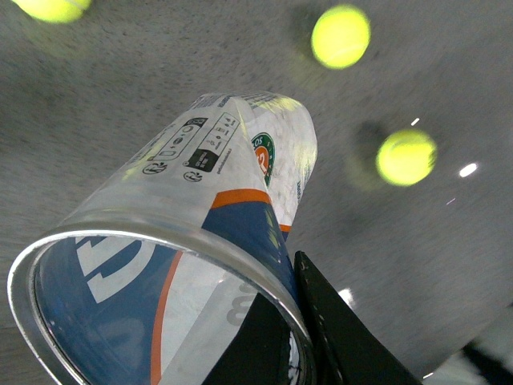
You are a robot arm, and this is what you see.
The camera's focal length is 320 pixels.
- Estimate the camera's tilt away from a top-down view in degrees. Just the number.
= 22
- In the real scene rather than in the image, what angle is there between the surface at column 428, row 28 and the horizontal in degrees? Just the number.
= 0
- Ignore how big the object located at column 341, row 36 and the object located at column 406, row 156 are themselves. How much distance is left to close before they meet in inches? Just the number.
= 3.8
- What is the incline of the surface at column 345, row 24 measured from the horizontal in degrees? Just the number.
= 36
